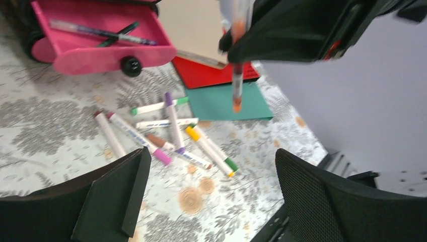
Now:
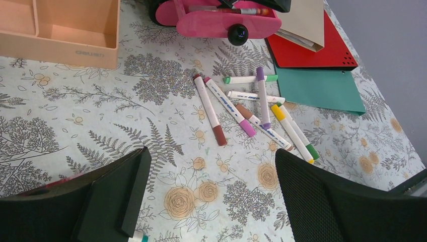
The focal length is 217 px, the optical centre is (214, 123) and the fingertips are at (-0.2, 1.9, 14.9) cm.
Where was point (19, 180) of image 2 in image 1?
out of view
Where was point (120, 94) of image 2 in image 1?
out of view
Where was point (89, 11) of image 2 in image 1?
out of view
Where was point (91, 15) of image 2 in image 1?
out of view
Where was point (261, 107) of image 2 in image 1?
[174, 132]
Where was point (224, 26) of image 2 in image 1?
[114, 60]
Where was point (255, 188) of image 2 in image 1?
[179, 217]
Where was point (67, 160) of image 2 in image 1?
out of view
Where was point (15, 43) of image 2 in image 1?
out of view
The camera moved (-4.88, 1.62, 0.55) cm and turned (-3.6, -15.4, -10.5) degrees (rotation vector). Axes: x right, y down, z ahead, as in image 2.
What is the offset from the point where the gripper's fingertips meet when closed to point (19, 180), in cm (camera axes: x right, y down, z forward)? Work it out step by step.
Match in image 1: out of view, so can't triangulate
Depth by eye ≈ 21.7 cm
Right of the camera ≈ -19.7 cm
Down from the camera ≈ 5.8 cm
Offset = (right, down, depth) - fingertips = (-19.7, 5.8, 21.7) - (-0.2, 1.9, 14.9) = (-19.5, 3.9, 6.8) cm
Between the fingers? no
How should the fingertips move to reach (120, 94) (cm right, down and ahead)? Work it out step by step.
Match in image 1: out of view, so can't triangulate
Depth by eye ≈ 29.5 cm
Right of the camera = (x - centre x) * depth / focal length = (120 - 214) * 29.5 / 217 = -12.8 cm
Down from the camera = (y - centre y) * depth / focal length = (94 - 123) * 29.5 / 217 = -3.9 cm
Offset = (right, down, depth) - fingertips = (-12.8, -3.9, 29.5) - (-0.2, 1.9, 14.9) = (-12.6, -5.8, 14.6) cm
Between the fingers? no
